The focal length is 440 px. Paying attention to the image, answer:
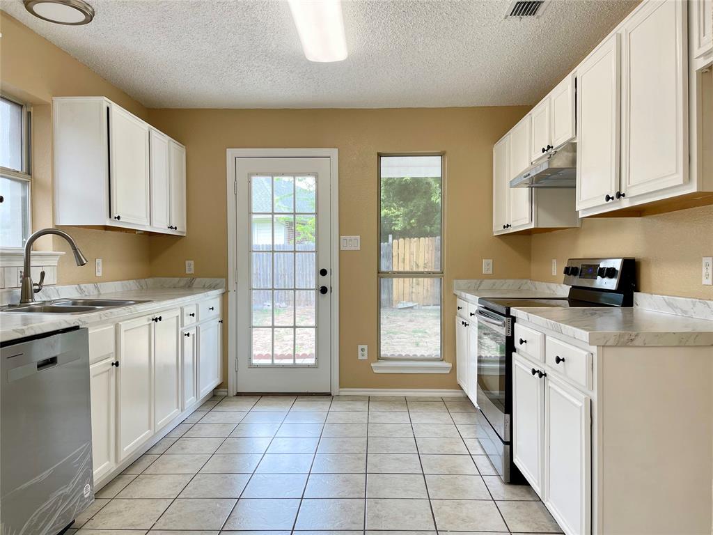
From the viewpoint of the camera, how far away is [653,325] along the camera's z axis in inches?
64.0

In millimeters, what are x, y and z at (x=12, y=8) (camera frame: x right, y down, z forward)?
(-1781, -1342, 2277)

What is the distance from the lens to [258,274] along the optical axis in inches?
152

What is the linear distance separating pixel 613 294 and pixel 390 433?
1.64 m

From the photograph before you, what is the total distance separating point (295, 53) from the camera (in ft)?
9.26

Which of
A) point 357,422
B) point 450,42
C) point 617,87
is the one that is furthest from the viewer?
point 357,422

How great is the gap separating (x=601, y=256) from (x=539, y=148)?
77cm

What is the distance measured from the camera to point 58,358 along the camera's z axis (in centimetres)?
178

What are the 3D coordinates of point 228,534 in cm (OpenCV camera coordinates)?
(-55, 114, 188)

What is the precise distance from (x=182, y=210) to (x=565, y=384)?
129 inches

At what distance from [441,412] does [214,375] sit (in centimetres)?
189

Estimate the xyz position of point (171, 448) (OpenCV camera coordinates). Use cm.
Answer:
(-116, 113, 276)

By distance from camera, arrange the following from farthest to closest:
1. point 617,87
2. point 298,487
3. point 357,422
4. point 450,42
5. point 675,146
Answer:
point 357,422 → point 450,42 → point 298,487 → point 617,87 → point 675,146

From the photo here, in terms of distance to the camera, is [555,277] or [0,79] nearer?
[0,79]

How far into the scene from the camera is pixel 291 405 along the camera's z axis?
11.7 ft

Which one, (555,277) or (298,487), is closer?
(298,487)

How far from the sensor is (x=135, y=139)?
303 cm

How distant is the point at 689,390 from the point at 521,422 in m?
0.86

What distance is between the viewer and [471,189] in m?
3.80

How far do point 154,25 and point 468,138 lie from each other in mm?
2501

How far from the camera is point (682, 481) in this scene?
4.83 feet

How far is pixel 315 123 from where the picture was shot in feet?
12.6

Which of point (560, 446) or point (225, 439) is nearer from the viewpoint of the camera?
point (560, 446)
